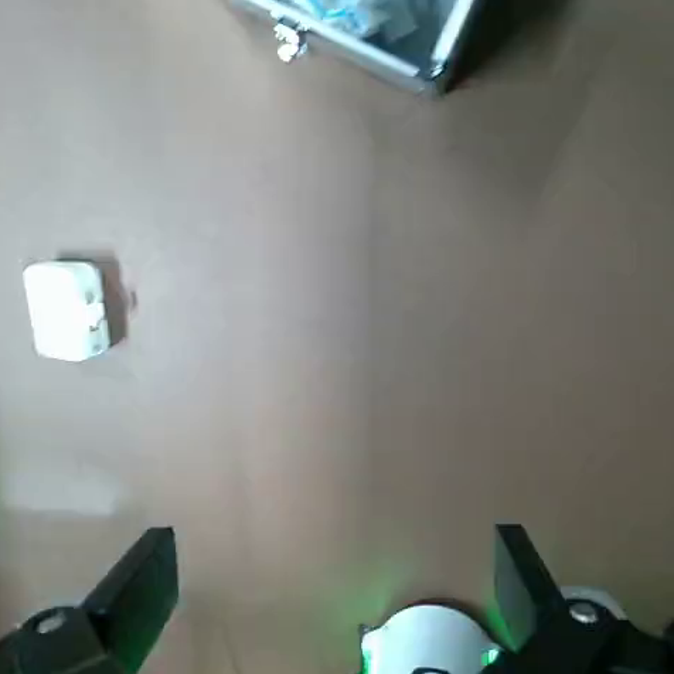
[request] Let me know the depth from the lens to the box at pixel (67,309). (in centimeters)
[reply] Roughly 60.7 cm.
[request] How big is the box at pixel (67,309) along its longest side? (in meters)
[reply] Looks like 0.115 m.
